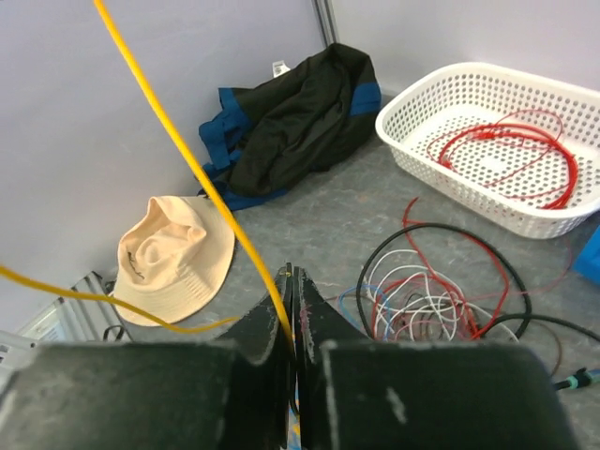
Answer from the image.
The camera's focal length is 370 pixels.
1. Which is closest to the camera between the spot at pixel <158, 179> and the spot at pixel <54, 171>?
spot at pixel <54, 171>
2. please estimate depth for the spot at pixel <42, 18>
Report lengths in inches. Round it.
20
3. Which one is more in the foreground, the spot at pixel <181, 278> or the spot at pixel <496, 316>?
spot at pixel <496, 316>
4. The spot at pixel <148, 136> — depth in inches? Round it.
27
